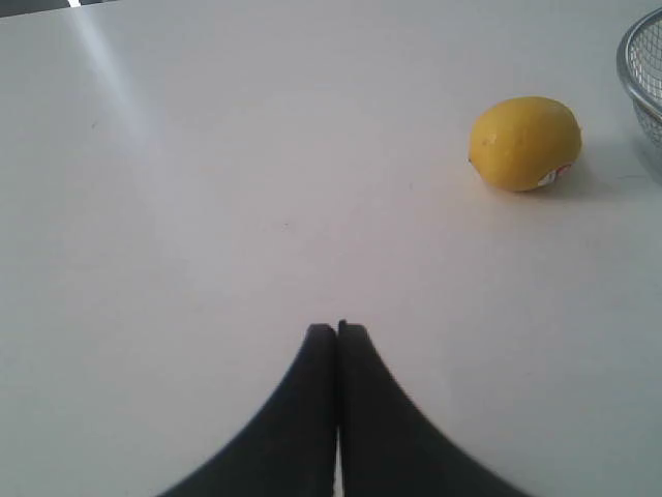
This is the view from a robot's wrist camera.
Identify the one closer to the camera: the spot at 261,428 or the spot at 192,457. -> the spot at 261,428
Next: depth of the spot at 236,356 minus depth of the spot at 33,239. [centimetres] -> approximately -8.9 cm
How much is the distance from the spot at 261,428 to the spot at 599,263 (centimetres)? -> approximately 24.9 cm
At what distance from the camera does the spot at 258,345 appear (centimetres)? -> approximately 26.3 cm
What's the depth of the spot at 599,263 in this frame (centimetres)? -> approximately 27.2 cm
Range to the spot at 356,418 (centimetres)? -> approximately 7.8 cm
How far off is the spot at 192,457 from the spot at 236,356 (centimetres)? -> approximately 5.0 cm
